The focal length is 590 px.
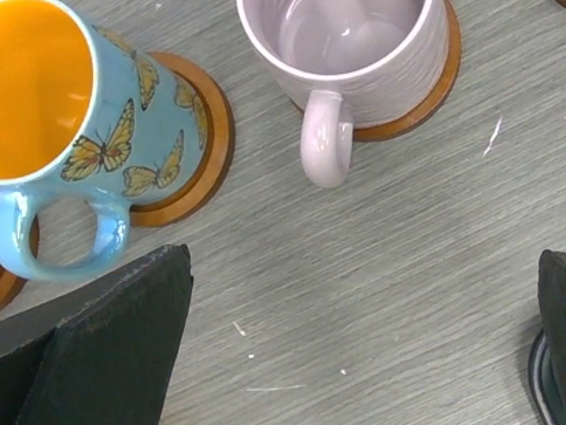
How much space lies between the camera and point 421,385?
1.075 ft

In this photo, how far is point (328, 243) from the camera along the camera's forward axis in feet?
1.149

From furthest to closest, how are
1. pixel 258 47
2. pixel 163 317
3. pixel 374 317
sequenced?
pixel 374 317 → pixel 258 47 → pixel 163 317

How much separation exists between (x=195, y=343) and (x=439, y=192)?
0.563ft

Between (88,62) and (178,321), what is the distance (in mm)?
216

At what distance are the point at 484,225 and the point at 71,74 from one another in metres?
0.238

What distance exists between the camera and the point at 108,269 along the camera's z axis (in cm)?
38.2

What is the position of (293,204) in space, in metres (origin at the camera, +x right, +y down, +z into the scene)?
(0.008, -0.005, 0.359)

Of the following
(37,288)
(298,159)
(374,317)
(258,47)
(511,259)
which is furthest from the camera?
(37,288)

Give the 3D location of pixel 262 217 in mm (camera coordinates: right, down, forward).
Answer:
(-11, 3, 364)

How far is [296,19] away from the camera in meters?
0.348

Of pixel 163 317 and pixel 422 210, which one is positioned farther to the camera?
pixel 422 210

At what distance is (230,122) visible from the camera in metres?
0.368

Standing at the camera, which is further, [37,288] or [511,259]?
[37,288]

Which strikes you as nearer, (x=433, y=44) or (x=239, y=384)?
(x=433, y=44)

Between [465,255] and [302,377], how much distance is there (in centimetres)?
11.8

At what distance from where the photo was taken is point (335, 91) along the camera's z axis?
27.0cm

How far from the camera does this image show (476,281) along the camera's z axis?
12.70 inches

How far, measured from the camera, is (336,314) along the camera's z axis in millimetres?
345

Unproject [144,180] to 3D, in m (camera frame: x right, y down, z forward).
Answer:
(-0.071, -0.017, 0.325)

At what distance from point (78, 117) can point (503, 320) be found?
26.3 centimetres

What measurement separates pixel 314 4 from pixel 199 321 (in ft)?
0.661

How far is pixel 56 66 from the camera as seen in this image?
12.74 inches
